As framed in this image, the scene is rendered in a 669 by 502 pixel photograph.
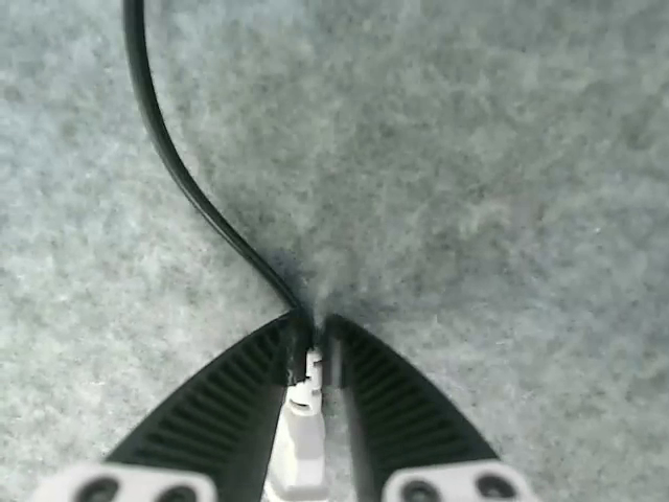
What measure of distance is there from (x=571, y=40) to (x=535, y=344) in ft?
0.219

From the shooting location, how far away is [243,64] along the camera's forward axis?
0.106 metres

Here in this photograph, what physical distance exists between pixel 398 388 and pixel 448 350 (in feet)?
0.083

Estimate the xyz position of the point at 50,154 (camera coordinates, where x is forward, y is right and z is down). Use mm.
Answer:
(123, -76, -25)

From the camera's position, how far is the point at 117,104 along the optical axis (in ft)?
0.378

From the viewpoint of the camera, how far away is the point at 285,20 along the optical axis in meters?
0.102

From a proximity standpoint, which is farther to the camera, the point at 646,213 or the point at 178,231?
the point at 178,231

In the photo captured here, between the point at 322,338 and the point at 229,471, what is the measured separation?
0.151ft

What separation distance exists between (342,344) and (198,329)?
0.144ft

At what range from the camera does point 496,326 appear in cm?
11.4

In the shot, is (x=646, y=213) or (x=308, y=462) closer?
(x=646, y=213)

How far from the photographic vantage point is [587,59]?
93 mm

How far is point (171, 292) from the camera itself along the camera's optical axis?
128 millimetres

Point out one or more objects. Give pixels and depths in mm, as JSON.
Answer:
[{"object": "white two-prong plug", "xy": [307, 389], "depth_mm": 121}]

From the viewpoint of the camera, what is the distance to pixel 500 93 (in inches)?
3.85

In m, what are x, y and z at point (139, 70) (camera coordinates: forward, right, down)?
(0.109, -0.047, -0.042)

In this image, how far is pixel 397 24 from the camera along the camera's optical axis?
9.7cm
